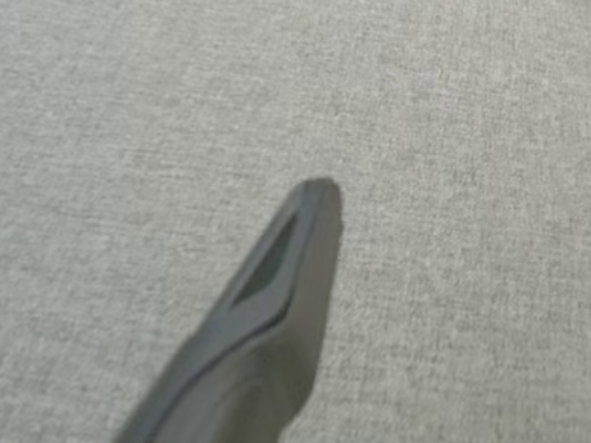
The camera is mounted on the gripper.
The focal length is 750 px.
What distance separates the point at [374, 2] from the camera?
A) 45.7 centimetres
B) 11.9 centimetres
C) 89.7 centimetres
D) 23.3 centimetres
D
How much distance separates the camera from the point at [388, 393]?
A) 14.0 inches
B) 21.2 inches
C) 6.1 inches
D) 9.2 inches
C
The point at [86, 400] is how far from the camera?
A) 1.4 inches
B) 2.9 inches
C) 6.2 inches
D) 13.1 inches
C
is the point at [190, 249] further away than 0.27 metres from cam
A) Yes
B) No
B
